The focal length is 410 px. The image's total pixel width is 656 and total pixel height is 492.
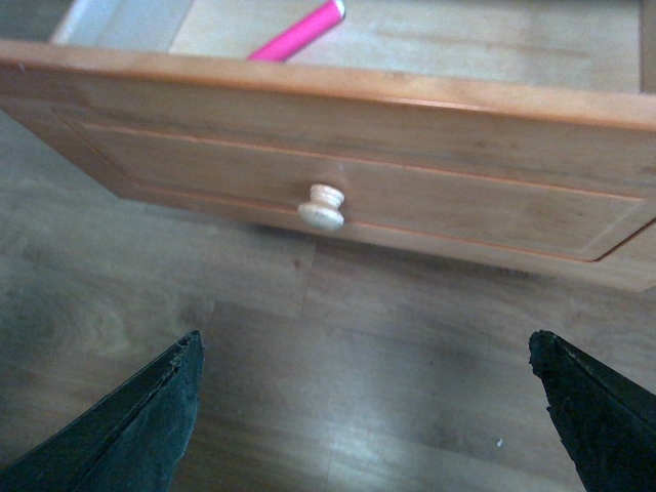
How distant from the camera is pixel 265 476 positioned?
0.46 m

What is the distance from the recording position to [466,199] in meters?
0.18

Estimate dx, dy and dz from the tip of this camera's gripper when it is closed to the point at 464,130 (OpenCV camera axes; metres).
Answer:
(0.039, -0.064, 0.040)

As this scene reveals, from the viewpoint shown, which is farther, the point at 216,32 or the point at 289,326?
the point at 289,326

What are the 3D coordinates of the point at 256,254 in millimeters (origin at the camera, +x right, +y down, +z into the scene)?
(-98, 5, 560)

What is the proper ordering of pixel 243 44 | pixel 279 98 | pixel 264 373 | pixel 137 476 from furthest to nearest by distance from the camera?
pixel 264 373, pixel 243 44, pixel 279 98, pixel 137 476

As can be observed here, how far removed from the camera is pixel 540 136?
133 millimetres

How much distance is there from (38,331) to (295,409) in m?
0.38

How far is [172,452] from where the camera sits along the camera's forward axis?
8.3cm

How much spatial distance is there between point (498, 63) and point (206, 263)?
1.427 ft

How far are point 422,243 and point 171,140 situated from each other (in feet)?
0.49

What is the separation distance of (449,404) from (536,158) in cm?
39.2

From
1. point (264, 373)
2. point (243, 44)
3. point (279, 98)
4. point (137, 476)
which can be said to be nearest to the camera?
point (137, 476)

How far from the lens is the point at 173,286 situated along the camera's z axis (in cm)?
55.8

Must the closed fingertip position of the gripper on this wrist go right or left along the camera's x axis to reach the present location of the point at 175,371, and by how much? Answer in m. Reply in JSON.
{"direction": "left", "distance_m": 0.039}

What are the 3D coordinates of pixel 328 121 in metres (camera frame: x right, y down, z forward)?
(0.000, -0.050, 0.156)

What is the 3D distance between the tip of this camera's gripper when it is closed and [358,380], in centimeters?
41.4

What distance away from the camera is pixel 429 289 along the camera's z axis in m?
0.52

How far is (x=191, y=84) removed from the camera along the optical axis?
0.514 feet

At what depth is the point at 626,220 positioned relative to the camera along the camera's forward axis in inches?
6.68

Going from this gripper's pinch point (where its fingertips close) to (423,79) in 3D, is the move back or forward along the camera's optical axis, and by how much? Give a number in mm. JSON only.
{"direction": "forward", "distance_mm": 36}

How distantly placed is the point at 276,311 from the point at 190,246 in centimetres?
15.7

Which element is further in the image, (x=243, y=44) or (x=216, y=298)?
(x=216, y=298)

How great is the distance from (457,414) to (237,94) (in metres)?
0.43

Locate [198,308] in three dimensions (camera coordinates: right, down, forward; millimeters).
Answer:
(-174, 76, 544)

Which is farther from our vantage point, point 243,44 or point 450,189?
point 243,44

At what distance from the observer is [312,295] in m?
0.54
